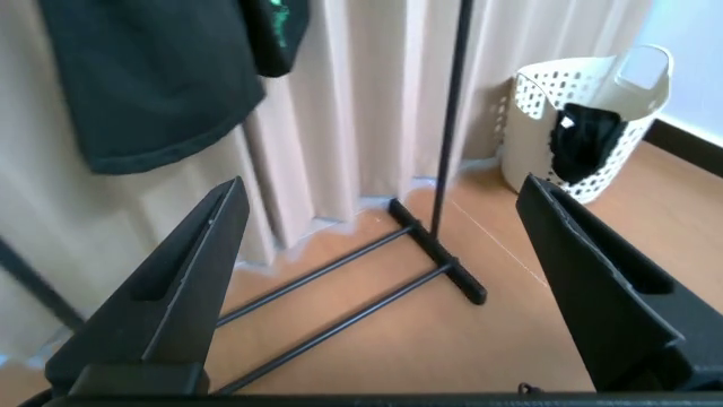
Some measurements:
the spot at pixel column 541, row 362 depth - 32.0 inches.
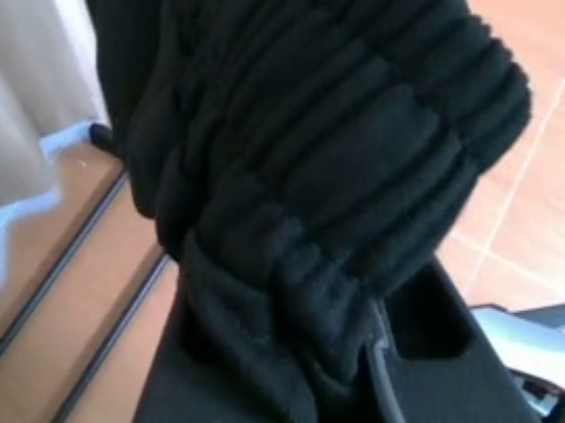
the spot at pixel column 23, row 157 depth - 47.9 inches.
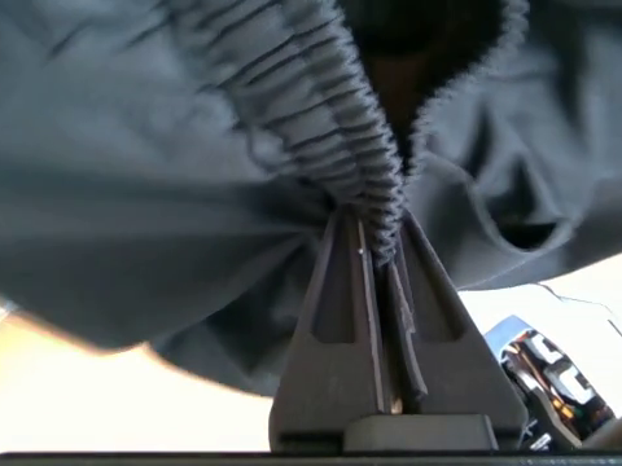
the spot at pixel column 600, row 334 depth - 33.1 inches.
